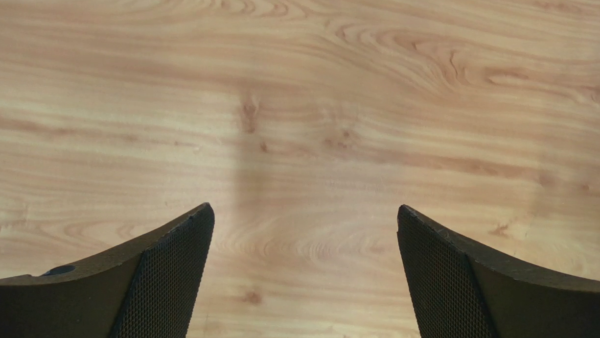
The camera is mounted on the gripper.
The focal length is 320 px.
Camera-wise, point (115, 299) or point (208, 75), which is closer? Point (115, 299).
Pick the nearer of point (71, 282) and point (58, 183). Point (71, 282).
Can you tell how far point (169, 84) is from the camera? Roughly 0.28 m.
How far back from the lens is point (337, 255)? Roughly 0.31 m.
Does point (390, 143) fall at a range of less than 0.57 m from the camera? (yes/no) Yes.
